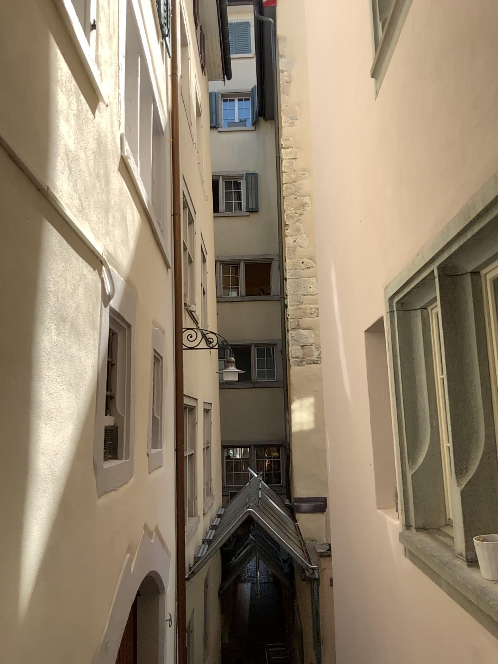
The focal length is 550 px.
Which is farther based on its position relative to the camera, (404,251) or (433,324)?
(404,251)

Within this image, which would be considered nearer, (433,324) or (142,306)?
(433,324)

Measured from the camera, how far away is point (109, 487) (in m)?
3.24

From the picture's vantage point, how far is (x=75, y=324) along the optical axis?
266 centimetres

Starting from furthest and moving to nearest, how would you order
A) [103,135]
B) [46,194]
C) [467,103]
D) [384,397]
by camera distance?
1. [384,397]
2. [103,135]
3. [46,194]
4. [467,103]

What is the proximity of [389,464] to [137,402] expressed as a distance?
1889mm

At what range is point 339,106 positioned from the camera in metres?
4.50

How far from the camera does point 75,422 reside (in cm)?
262

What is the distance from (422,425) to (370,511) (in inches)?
41.9

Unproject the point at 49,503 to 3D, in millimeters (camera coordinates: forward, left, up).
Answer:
(2256, 819, -706)

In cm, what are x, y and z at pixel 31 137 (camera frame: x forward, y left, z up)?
(211, 83, 73)

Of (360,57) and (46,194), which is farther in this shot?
(360,57)

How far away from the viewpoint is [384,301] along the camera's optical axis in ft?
10.8

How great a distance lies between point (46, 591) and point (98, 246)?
1.75 meters

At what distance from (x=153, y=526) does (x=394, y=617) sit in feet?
6.43

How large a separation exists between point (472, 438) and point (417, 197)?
1090mm

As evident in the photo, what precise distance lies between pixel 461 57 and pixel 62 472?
2.28m

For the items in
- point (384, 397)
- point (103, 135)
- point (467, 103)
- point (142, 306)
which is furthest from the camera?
point (142, 306)

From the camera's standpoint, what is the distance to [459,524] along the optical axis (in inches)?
87.1

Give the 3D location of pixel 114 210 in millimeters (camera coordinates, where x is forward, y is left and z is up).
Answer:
(3652, 898, 793)

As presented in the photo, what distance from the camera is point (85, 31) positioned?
3029mm

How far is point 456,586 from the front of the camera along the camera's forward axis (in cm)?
208

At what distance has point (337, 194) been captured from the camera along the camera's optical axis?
4.85m
